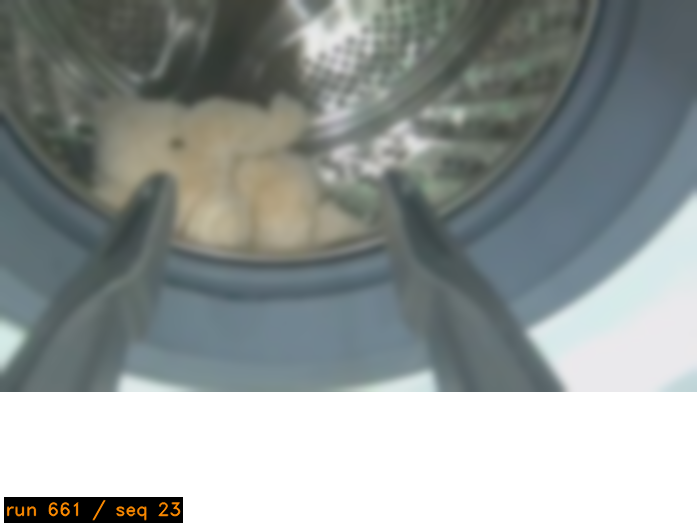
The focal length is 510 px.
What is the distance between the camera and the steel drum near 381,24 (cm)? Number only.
56.7
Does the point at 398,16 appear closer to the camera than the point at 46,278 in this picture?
No
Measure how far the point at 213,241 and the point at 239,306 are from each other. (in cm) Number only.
6.1
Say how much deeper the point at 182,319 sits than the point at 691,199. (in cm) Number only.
3.6
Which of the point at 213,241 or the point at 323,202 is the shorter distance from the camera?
point at 213,241
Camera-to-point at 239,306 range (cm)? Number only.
30.5
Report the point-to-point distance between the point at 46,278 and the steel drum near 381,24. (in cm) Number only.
44.9
